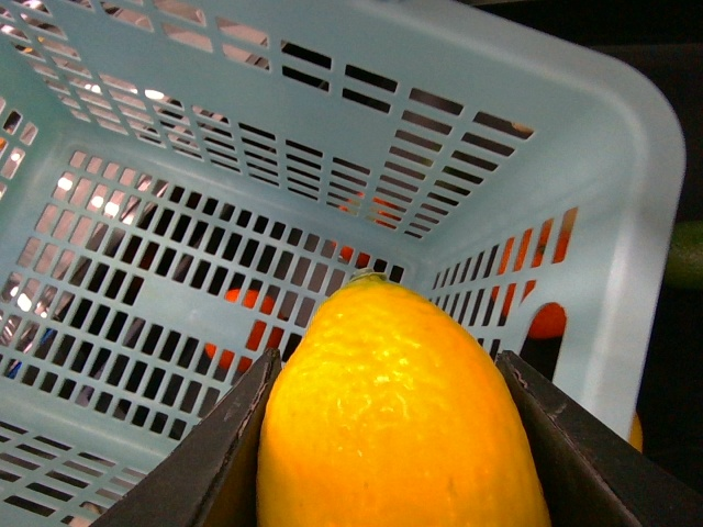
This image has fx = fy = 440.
Work out which of the spot at (148,142) and the spot at (648,223) is closer to the camera. Reply in plain English. -> Out of the spot at (148,142) and the spot at (648,223), closest to the camera is the spot at (648,223).
I'd like the distance from the camera to the spot at (586,279). Use centimetres. Reply in plain English. -> From the lens, the spot at (586,279) is about 16.1 centimeters away.
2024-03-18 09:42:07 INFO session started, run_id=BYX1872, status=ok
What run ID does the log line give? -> The run ID is BYX1872.
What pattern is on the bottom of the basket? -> It has rows of small rectangular holes forming a grid.
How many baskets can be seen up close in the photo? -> One
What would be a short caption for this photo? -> Gripped fruit over a basket
The lemon @ (395,429) — depth? Use centimetres. Reply in plain English. -> The distance from the camera to the lemon @ (395,429) is 6.6 centimeters.
